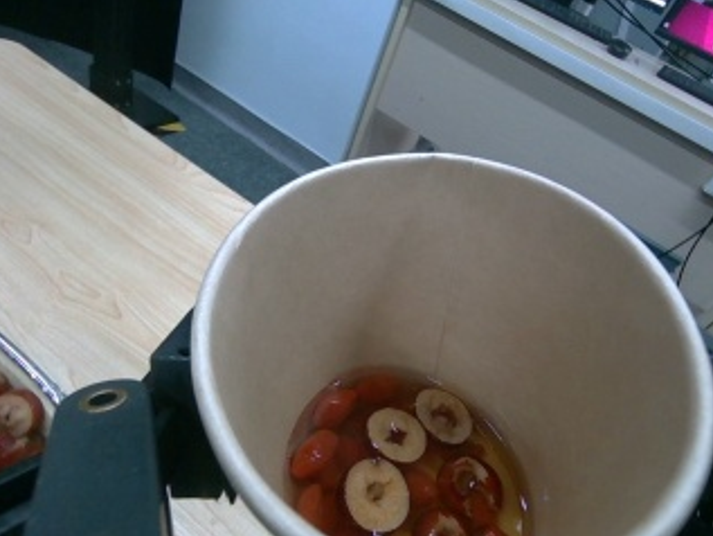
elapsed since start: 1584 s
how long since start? It's been 1584 s since start.
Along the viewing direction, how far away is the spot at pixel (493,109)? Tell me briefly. The depth is 133 centimeters.
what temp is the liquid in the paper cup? Can't tell from a photo.
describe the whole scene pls A pale paper cup is held close to the camera, with reddish liquid, red fruits and ring-shaped slices at the bottom. A light wood table is behind it on the left, with part of another container of red pieces at the edge. Further back there's a desk with a keyboard, mouse, cables and part of a bright pink screen.
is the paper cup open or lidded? It's open, with no lid on it.
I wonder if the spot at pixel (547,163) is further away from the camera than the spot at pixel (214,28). no
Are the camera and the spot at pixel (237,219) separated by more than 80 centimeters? no
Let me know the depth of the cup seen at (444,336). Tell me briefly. Approximately 13 centimeters.
